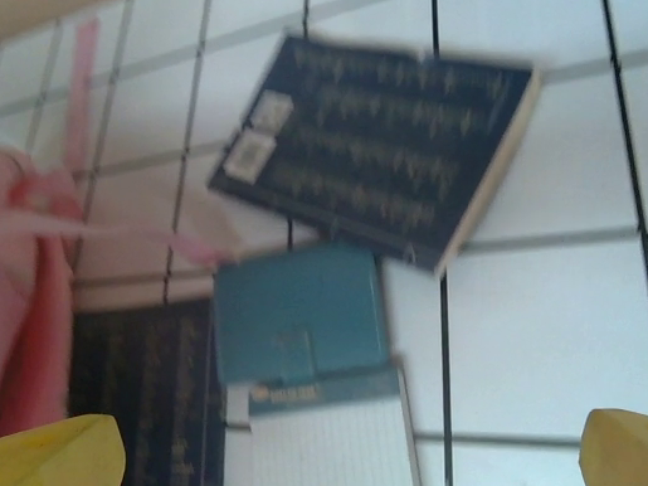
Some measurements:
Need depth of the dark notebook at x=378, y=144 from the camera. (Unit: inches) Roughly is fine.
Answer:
12in
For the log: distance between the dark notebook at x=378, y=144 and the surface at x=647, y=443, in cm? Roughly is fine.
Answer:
25cm
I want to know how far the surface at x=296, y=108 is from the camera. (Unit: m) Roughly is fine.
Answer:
0.34m
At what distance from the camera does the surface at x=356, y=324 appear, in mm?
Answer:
273mm
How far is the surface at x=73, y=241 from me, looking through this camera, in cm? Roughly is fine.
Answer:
42cm
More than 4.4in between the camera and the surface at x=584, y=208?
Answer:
Yes
